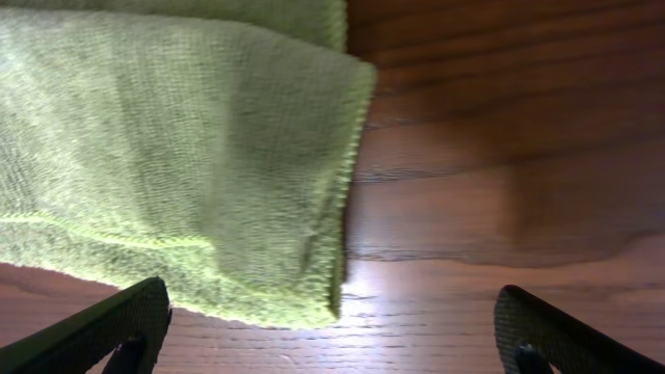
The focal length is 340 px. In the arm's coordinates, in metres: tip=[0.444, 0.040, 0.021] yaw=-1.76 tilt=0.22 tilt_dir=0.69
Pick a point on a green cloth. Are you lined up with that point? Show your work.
Green cloth: pixel (181, 118)
Where the gripper would land: (341, 266)
Error right in the picture ≈ -0.053 m
Error up in the picture ≈ 0.050 m
Picture right, in the arm's axes = (cos(yaw), sin(yaw)) = (cos(-1.76), sin(-1.76)) = (-0.188, -0.982)
Picture up, in the arm's axes = (-sin(yaw), cos(yaw)) = (0.982, -0.188)
Move = error right × picture right + error up × picture up = -0.053 × (-0.188, -0.982) + 0.050 × (0.982, -0.188) = (0.059, 0.043) m
Goal = tip + move = (0.444, 0.040) + (0.059, 0.043) = (0.503, 0.083) m
Length of the move = √(0.059² + 0.043²) = 0.073 m
Lined up (within 0.02 m)? 0.073 ≥ 0.02, so no
